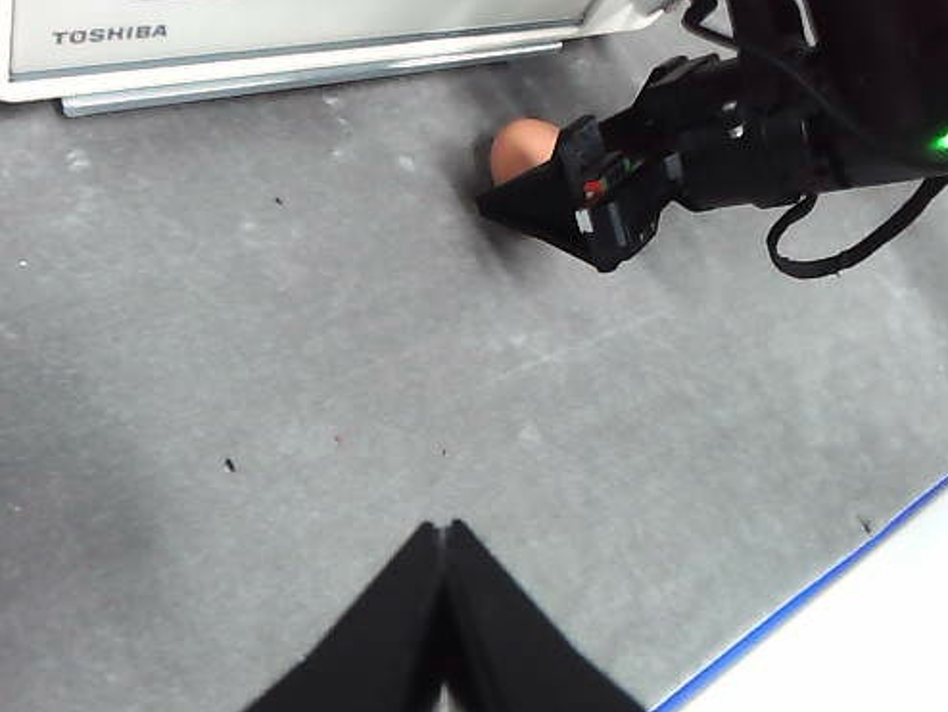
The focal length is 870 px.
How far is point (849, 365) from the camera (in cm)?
50.0
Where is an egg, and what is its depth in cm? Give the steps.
Location: (526, 142)
Opposite edges: (489, 161), (560, 126)
Size in the image = √((560 - 489)² + (161 - 126)²) = 79 px
Actual size ≈ 4.0 cm
Distance from the camera = focal length × actual size / size in the image = 870 × 4.0 / 79 = 44.1 cm
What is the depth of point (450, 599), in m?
0.102
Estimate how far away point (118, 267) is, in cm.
33.2
